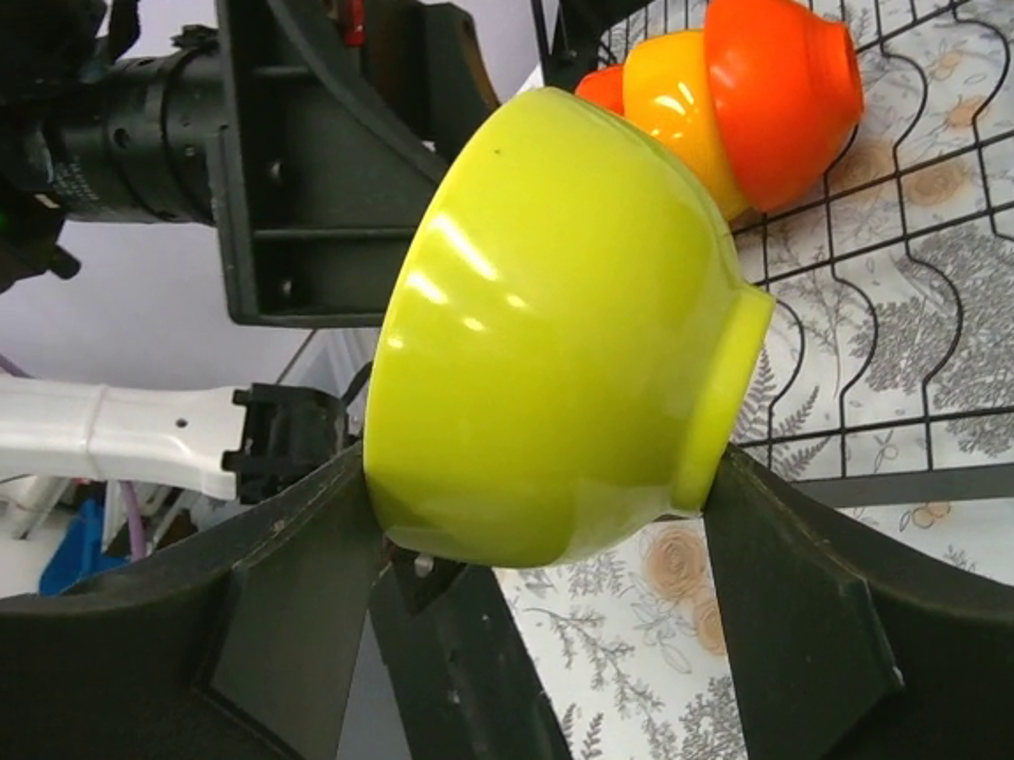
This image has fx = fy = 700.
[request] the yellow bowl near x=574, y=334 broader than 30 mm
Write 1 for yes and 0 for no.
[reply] 1
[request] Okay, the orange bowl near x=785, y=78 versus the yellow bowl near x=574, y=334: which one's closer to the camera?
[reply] the yellow bowl
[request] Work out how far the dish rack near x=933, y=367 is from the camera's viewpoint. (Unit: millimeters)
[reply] 318 mm
